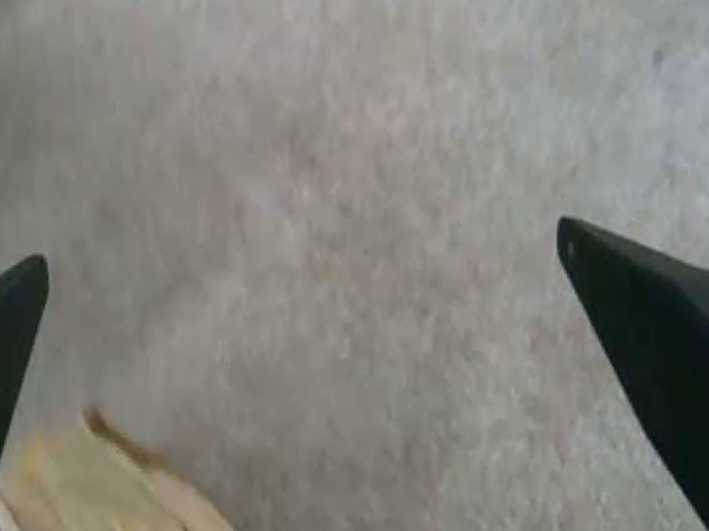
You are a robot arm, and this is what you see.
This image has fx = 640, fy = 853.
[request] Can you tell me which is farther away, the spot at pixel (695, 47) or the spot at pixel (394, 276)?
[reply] The spot at pixel (695, 47)
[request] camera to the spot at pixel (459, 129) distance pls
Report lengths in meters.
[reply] Around 0.40 meters
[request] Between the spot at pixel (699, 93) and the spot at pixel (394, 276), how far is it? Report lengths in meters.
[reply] Around 0.23 meters
